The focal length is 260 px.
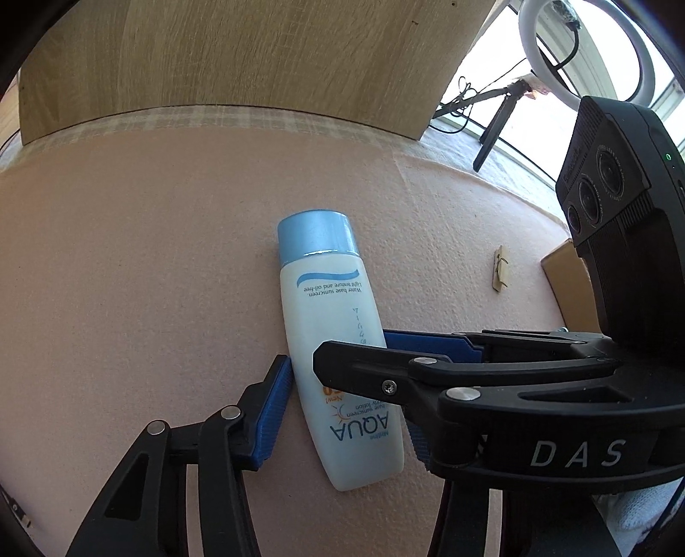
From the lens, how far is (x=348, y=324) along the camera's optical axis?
4.68 inches

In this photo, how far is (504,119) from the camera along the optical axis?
0.972 feet

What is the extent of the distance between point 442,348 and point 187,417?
128mm

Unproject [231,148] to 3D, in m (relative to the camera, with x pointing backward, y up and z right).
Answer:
(-0.179, 0.118, -0.093)

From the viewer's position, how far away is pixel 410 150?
288 mm

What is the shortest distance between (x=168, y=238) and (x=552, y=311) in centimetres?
41.5

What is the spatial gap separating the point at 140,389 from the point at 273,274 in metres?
0.099

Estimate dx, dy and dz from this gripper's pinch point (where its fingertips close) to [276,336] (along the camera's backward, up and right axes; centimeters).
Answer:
(-0.4, 1.2, -3.5)

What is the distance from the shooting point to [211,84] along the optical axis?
0.176 metres

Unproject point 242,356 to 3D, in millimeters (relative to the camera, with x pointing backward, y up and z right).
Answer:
(-123, -33, -51)

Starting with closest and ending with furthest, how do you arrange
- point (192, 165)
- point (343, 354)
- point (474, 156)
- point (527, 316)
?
point (343, 354) → point (192, 165) → point (527, 316) → point (474, 156)

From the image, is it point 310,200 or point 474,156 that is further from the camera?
point 474,156

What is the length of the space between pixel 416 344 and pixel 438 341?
0.011 meters

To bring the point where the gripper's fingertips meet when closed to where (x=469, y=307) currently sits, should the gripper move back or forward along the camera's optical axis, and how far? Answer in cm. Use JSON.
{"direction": "forward", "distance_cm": 7.0}

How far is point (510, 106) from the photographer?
0.283 metres

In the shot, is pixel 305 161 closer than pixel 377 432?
No

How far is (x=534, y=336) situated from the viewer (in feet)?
0.337

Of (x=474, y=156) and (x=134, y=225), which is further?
(x=474, y=156)

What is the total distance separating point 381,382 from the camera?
80 millimetres

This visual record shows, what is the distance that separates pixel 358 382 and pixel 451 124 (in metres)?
0.539

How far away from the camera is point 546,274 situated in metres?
0.300

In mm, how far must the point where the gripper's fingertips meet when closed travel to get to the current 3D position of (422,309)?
78

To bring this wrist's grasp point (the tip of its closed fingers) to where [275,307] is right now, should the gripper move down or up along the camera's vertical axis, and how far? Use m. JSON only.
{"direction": "up", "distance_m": 0.026}

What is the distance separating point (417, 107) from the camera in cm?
26.2

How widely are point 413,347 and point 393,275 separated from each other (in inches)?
2.67

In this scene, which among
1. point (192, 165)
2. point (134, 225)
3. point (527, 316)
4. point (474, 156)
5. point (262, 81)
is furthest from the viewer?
point (474, 156)

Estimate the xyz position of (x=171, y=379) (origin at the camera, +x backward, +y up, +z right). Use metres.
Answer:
(-0.103, -0.043, -0.084)
